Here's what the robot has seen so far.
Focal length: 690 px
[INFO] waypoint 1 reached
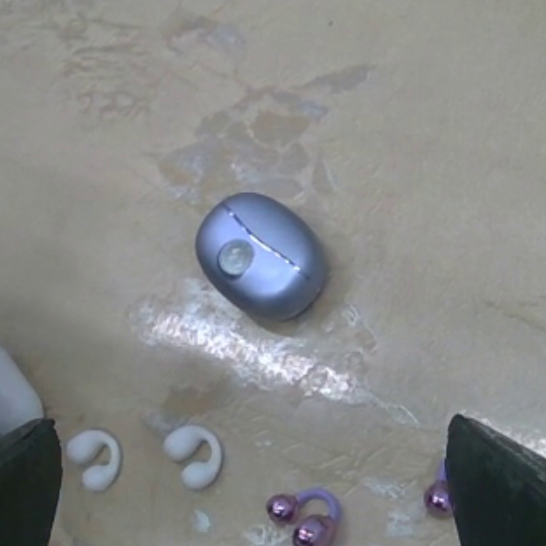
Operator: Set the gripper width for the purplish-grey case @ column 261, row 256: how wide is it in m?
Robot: 0.062
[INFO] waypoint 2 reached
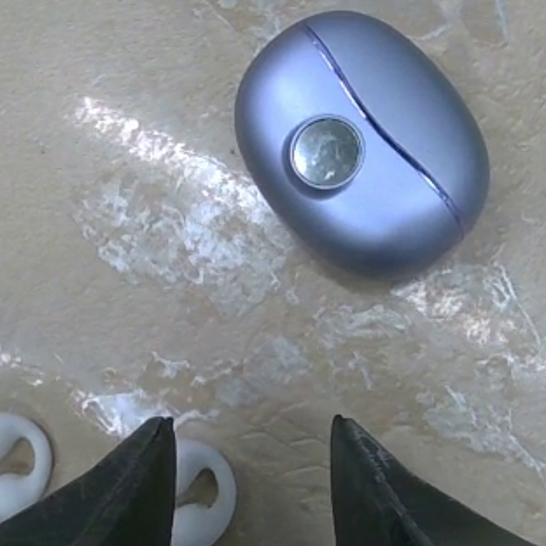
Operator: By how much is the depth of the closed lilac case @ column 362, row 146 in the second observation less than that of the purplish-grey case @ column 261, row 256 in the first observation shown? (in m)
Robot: 0.147
